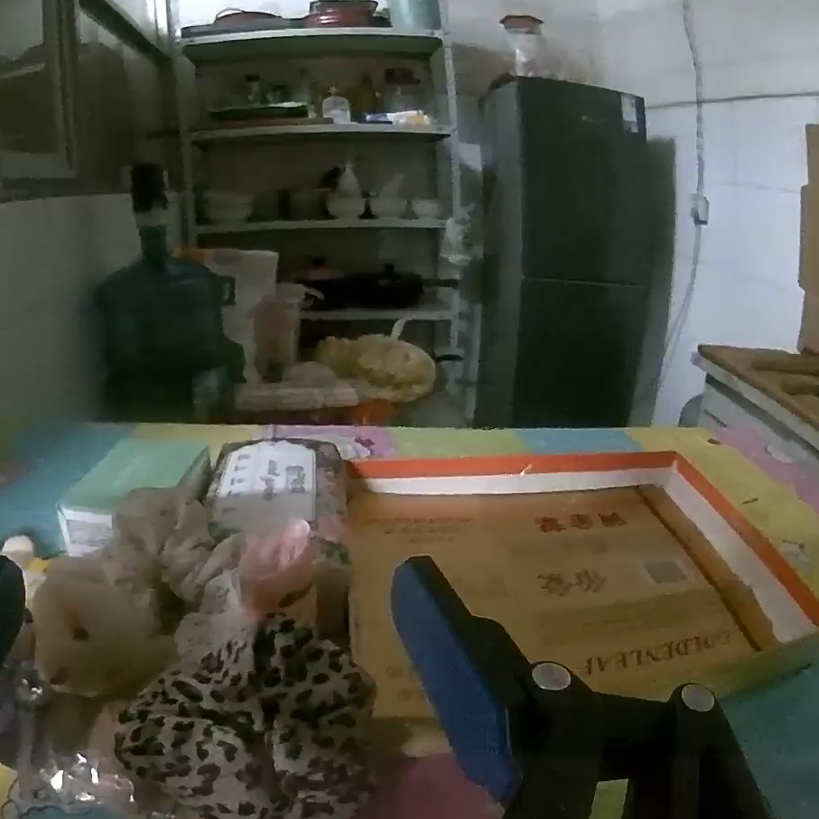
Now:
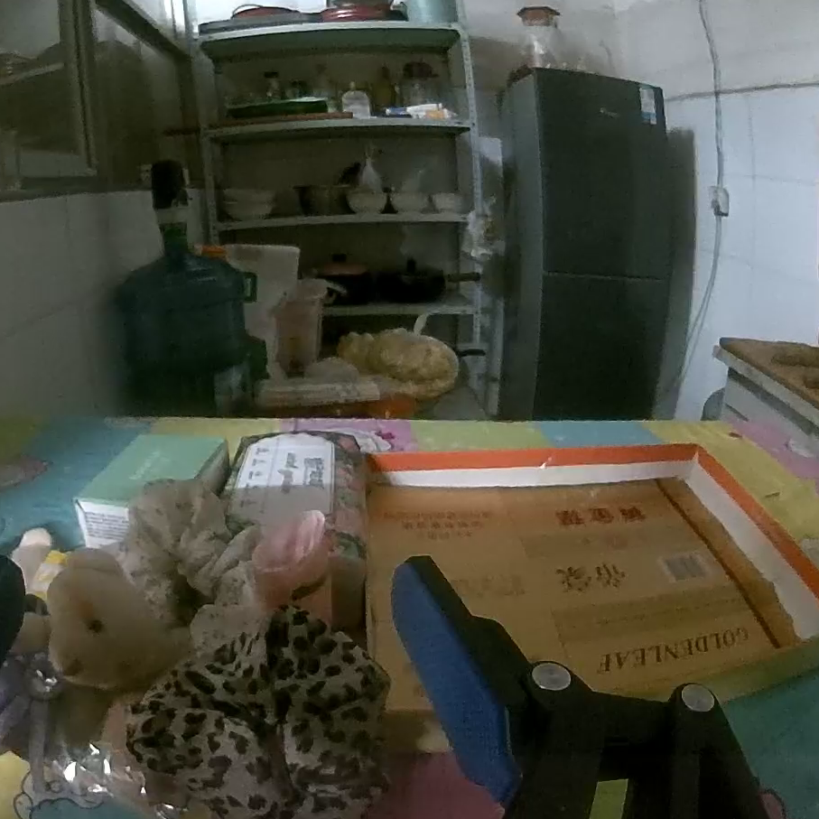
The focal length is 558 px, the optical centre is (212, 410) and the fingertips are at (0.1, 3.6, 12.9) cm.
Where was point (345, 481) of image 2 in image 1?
[326, 488]
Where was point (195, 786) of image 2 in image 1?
[185, 793]
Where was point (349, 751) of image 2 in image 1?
[338, 757]
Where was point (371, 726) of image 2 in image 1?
[359, 732]
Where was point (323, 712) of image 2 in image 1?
[311, 719]
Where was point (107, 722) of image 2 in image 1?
[94, 730]
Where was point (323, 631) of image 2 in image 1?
[310, 639]
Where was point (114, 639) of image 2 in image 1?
[100, 647]
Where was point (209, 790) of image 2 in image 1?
[199, 797]
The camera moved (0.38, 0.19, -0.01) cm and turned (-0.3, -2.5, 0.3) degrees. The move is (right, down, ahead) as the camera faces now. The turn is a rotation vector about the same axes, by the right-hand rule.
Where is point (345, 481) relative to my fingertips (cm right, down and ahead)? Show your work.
Same point in image 1: (326, 488)
Lens distortion: small
With the camera's turn undone = (326, 488) rotated by (0.3, 2.5, -0.3) degrees = (352, 485)
Disparity in x = 352 − 345 = 7 px, too small to triangulate
Depth ≈ 31.3 cm
Right of the camera ≈ 7.7 cm
Down from the camera ≈ 4.1 cm
Offset = (right, down, depth) − fingertips = (7.7, 4.1, 31.3) − (0.1, 3.6, 12.9) = (7.6, 0.5, 18.4) cm
Between the fingers? no
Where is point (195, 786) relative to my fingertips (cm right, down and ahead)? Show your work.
Same point in image 1: (185, 793)
Lens distortion: too large to triangulate
Depth ≈ 15.2 cm
Right of the camera ≈ -0.6 cm
Down from the camera ≈ 12.3 cm
Offset = (right, down, depth) − fingertips = (-0.6, 12.3, 15.2) − (0.1, 3.6, 12.9) = (-0.7, 8.7, 2.3) cm
Between the fingers? no
